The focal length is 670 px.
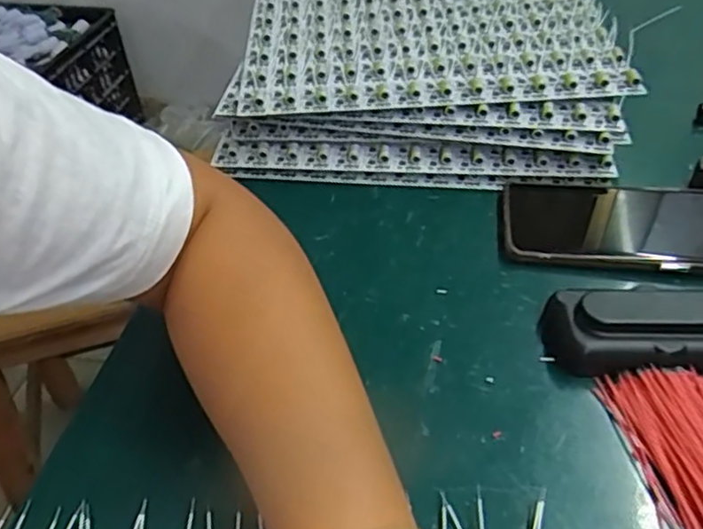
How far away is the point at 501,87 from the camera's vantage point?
0.481 meters

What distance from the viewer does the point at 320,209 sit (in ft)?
1.542

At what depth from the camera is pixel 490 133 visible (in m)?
0.474

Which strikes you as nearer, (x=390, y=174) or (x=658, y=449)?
(x=658, y=449)

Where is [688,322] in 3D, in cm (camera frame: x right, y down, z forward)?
(17.5, 3.0, 34.8)

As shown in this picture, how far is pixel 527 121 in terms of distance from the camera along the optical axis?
0.470 metres

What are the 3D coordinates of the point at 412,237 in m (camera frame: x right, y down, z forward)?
(0.041, -0.018, 0.445)

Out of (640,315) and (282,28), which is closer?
(640,315)

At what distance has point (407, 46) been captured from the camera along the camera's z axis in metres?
0.532

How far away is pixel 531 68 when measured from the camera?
50.0 centimetres

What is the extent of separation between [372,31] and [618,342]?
13.24 inches

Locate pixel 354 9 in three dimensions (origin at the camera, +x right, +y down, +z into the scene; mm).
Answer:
(2, -230, 597)

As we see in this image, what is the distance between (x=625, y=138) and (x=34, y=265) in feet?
1.308

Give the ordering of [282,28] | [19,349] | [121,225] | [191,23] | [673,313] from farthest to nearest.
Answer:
[191,23]
[19,349]
[282,28]
[673,313]
[121,225]

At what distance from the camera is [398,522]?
0.240m

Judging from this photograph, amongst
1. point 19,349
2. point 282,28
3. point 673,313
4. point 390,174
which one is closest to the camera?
point 673,313

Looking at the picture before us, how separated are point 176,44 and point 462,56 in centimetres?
117.3

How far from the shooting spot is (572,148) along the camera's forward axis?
46.6 centimetres

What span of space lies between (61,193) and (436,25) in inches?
15.90

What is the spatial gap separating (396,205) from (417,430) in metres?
0.181

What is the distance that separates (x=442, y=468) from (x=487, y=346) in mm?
78

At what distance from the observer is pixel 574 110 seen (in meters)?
0.471

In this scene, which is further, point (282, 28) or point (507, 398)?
point (282, 28)
